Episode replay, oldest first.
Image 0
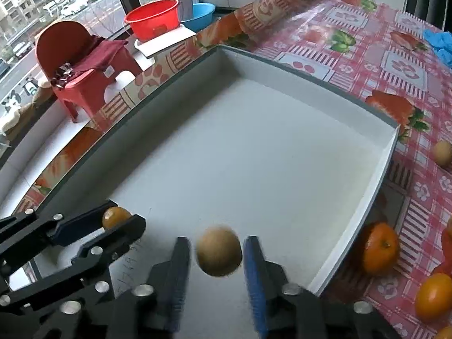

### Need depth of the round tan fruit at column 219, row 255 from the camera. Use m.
0.108 meters

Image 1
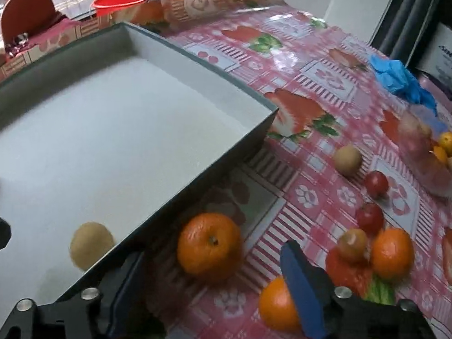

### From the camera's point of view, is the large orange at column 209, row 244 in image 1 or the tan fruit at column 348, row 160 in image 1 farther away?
the tan fruit

